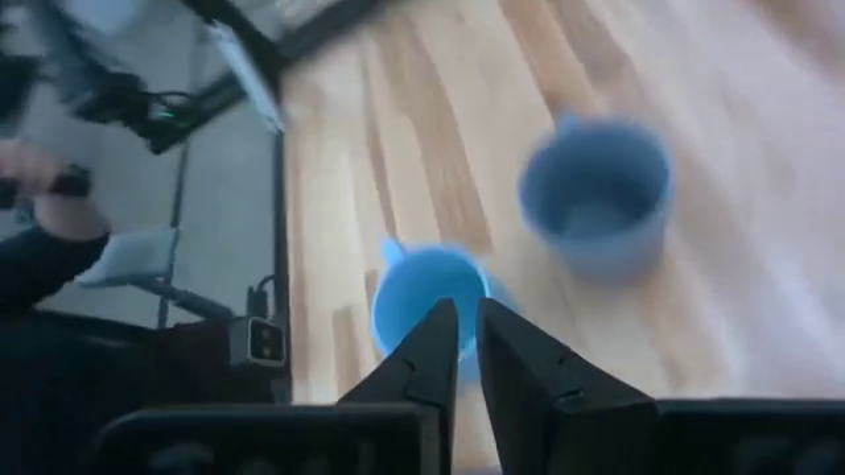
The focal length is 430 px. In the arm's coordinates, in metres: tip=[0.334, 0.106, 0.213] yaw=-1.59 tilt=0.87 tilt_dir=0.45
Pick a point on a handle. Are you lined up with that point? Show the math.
Handle: pixel (394, 251)
Where the gripper would land, going straight down: (597, 379)
Gap right in the picture: about -0.123 m
Gap up in the picture: about 0.091 m
Picture right, in the arm's axes = (cos(yaw), sin(yaw)) = (cos(-1.59), sin(-1.59)) = (-0.019, -1.000)
Picture up, in the arm's axes = (-sin(yaw), cos(yaw)) = (1.000, -0.019)
Move = gap right * picture right + gap up * picture up = -0.123 * (-0.019, -1.000) + 0.091 * (1.000, -0.019) = (0.093, 0.121) m
Goal = tip + move = (0.334, 0.106) + (0.093, 0.121) = (0.427, 0.227) m
Length of the move = sqrt(0.093^2 + 0.121^2) = 0.153 m
Lined up (within 0.02 m)? 0.153 >= 0.02, so no
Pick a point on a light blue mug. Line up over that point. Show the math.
Light blue mug: pixel (432, 272)
Where the gripper would land, going straight down: (597, 379)
Gap right in the picture: about -0.097 m
Gap up in the picture: about 0.074 m
Picture right, in the arm's axes = (cos(yaw), sin(yaw)) = (cos(-1.59), sin(-1.59)) = (-0.019, -1.000)
Picture up, in the arm's axes = (-sin(yaw), cos(yaw)) = (1.000, -0.019)
Move = gap right * picture right + gap up * picture up = -0.097 * (-0.019, -1.000) + 0.074 * (1.000, -0.019) = (0.076, 0.096) m
Goal = tip + move = (0.334, 0.106) + (0.076, 0.096) = (0.410, 0.202) m
Length of the move = sqrt(0.076^2 + 0.096^2) = 0.122 m
Lined up before the move (within 0.02 m)? 0.122 >= 0.02, so no
